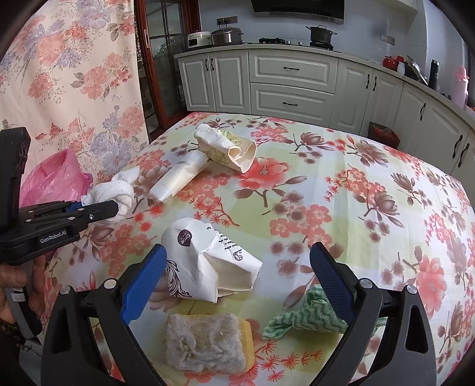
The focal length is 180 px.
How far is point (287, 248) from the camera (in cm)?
17.5
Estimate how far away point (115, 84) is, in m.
0.434
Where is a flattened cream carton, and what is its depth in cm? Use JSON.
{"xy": [228, 148], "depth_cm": 22.2}
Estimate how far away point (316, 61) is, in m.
1.042
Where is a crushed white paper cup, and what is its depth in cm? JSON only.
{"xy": [204, 261], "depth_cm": 12.6}
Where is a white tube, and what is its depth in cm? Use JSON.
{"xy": [178, 178], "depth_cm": 22.3}
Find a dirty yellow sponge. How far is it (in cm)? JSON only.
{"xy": [207, 341], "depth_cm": 9.8}
